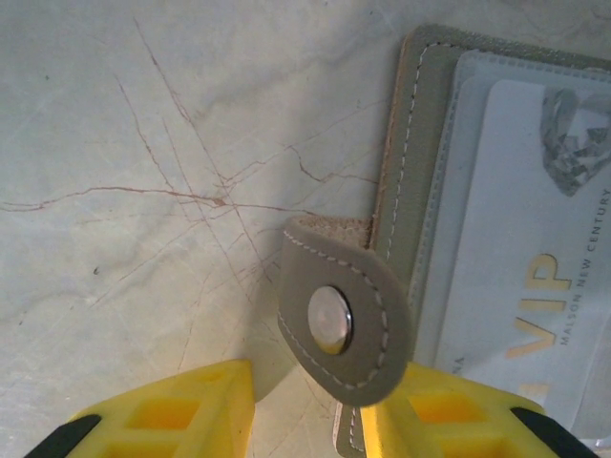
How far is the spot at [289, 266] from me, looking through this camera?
That's 7.0 cm.
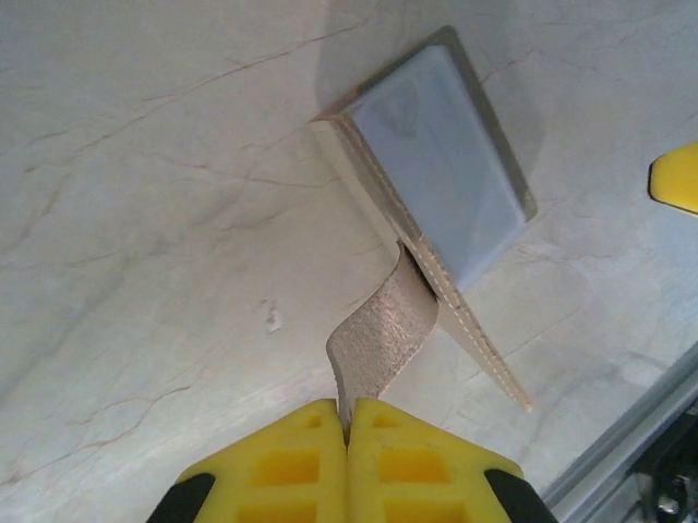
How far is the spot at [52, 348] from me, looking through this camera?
That's 12.6 cm.
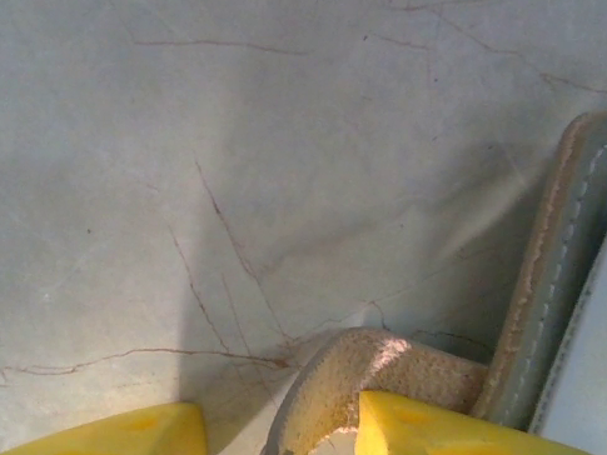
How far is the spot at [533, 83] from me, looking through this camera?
That's 7.7 cm.
